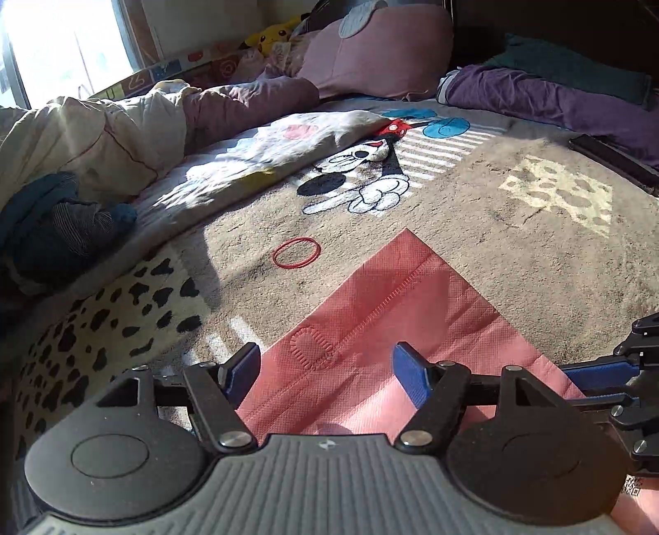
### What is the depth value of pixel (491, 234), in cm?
I'd estimate 26.3cm.

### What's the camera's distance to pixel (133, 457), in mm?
44mm or so.

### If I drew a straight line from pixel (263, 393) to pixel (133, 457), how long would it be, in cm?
Close to 11.4cm.

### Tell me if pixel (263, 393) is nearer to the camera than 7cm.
No.

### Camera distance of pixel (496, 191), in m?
Looks like 0.320m.

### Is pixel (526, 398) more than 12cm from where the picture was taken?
No.

